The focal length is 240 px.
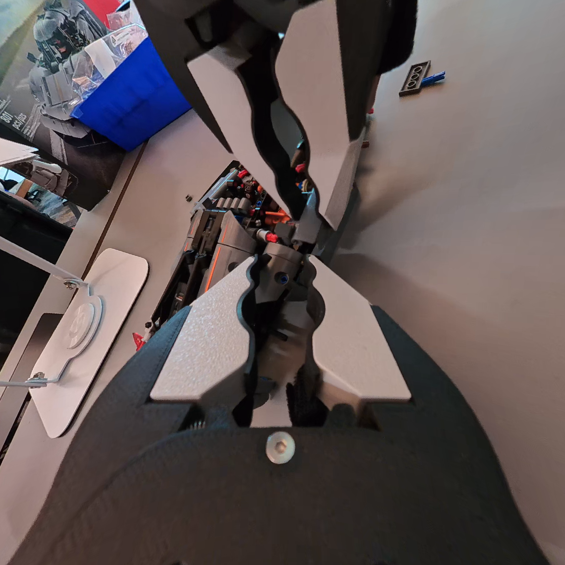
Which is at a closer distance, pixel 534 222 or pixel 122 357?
pixel 534 222

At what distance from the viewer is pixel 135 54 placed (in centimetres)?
35.6

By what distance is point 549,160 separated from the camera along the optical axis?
0.443 ft

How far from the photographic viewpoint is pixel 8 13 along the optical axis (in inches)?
15.44

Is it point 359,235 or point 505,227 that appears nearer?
point 505,227

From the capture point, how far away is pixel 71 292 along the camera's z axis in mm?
399

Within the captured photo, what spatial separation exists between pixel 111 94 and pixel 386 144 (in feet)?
1.59

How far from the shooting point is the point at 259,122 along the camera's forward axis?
111 mm

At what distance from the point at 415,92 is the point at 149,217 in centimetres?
35.6

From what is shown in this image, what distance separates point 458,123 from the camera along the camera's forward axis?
17.1 centimetres

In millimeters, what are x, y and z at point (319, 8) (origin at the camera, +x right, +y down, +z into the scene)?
(11, -80, 69)

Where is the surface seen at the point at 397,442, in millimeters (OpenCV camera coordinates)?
(24, 34, 50)

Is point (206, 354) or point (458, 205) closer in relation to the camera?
point (206, 354)

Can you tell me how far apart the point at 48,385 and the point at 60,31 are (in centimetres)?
64.6

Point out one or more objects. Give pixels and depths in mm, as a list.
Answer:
- table (473,214): 144 mm
- model (214,241): 151 mm
- curved grey panel (279,269): 139 mm
- blue pin (433,79): 189 mm
- dark plate (415,79): 200 mm

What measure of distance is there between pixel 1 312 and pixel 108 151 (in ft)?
2.37

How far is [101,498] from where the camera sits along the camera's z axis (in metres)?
0.04

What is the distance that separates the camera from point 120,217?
0.41 m
